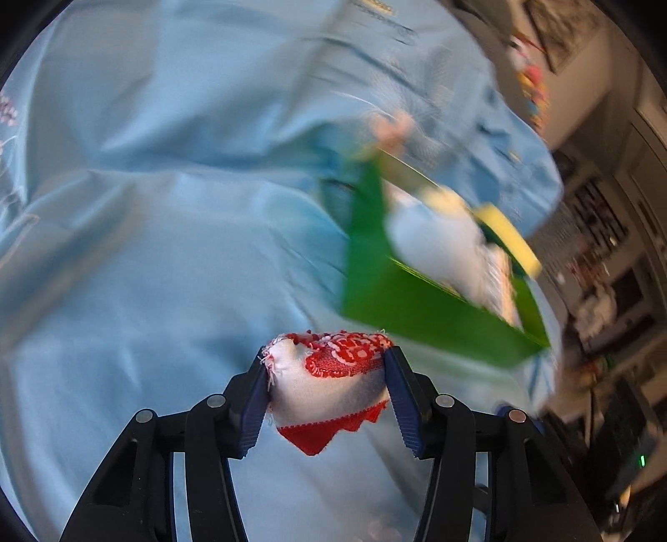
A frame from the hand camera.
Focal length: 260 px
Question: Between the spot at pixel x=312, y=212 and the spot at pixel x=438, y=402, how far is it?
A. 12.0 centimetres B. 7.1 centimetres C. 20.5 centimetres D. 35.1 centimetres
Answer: C

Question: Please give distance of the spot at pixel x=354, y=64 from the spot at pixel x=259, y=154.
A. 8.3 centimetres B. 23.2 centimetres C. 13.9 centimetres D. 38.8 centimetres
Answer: C

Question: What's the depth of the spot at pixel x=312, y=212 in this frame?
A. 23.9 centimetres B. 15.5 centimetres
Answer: A

